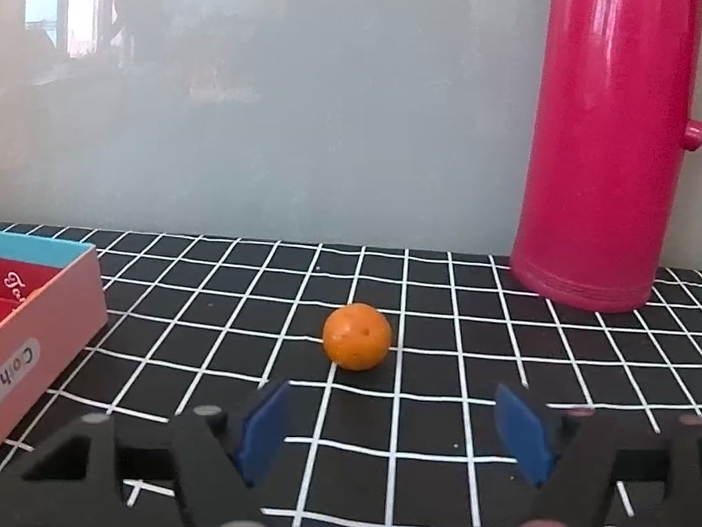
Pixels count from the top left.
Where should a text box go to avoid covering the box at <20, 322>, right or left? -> Right.
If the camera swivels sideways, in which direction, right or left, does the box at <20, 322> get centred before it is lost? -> Left.
